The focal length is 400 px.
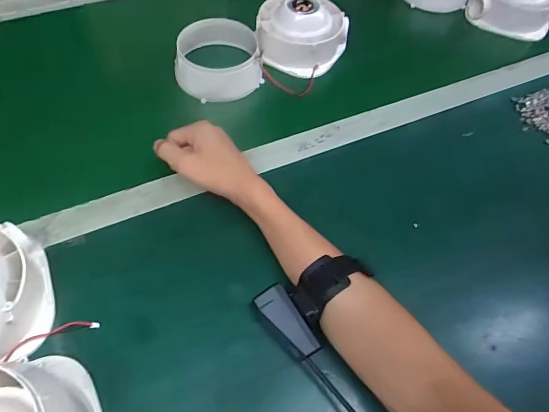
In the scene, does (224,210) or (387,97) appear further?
(387,97)

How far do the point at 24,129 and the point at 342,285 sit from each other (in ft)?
1.485

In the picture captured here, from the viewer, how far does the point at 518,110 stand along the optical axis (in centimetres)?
57.4

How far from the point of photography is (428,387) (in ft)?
1.011

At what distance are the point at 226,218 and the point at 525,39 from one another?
633mm

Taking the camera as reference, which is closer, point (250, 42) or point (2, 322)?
point (2, 322)

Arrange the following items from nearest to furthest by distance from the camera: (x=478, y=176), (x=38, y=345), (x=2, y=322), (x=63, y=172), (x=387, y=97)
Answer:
(x=2, y=322), (x=38, y=345), (x=63, y=172), (x=478, y=176), (x=387, y=97)

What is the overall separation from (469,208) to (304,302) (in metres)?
0.521

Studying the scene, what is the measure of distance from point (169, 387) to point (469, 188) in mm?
625

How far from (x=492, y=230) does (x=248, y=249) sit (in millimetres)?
524

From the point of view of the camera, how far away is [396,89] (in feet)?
2.891

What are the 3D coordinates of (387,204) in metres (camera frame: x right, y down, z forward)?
(0.261, -0.003, 0.929)

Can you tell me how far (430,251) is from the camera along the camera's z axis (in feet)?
2.839

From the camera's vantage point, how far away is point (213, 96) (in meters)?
0.552

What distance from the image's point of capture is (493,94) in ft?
1.973

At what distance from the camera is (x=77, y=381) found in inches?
13.37

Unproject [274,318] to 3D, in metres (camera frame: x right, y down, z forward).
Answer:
(0.000, 0.101, 0.360)

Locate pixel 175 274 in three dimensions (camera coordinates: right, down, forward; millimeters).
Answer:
(-98, 68, 389)

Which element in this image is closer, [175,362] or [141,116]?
[175,362]

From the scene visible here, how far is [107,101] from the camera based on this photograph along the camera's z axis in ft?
1.856

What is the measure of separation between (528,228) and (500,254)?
0.297 feet

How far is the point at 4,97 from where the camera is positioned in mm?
496

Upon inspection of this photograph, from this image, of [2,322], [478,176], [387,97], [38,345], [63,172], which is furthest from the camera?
[387,97]
